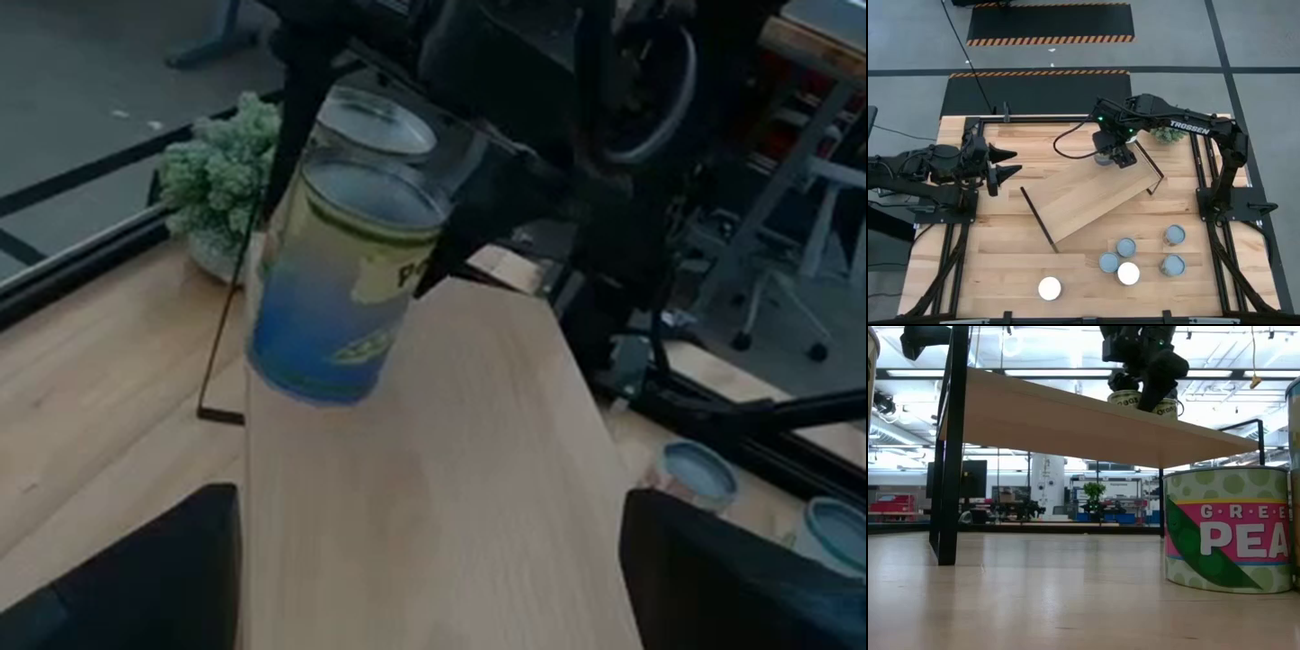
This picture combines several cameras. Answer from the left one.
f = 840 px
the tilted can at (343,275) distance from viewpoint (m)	0.4
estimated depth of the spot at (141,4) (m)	4.1
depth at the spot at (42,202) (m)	2.4
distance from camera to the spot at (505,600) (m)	0.3
